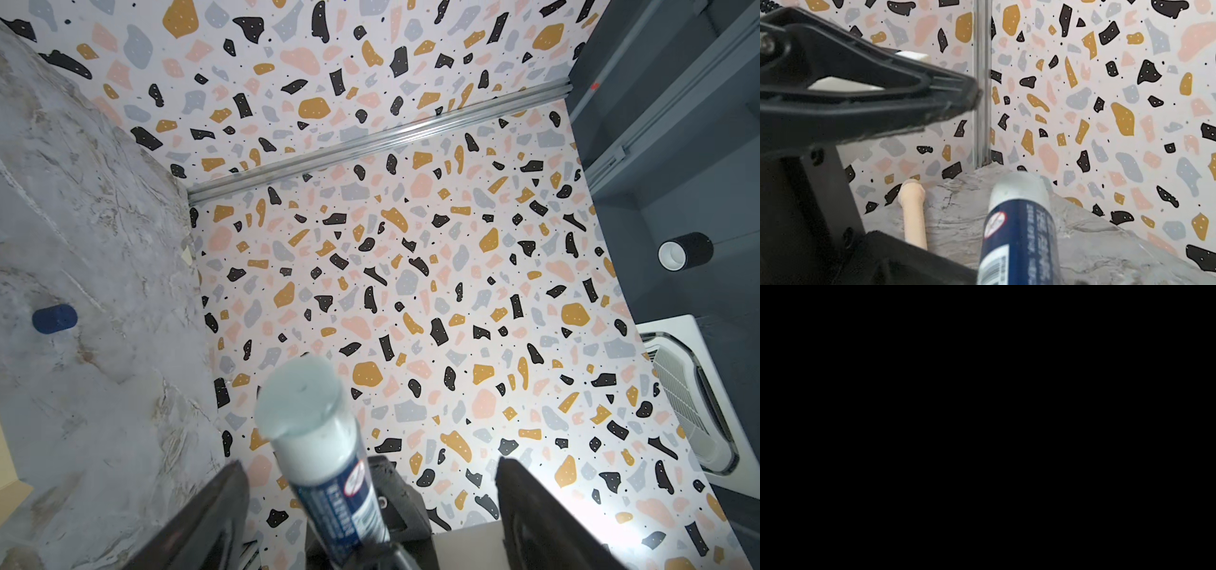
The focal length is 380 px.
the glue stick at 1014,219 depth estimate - 125 millimeters
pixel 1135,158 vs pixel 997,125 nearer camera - pixel 1135,158
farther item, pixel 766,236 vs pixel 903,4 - pixel 903,4
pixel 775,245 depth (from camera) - 149 millimeters
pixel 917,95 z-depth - 103 millimeters
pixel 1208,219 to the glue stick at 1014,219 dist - 596 millimeters
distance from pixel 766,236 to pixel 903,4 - 694 millimeters
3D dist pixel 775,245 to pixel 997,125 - 801 millimeters
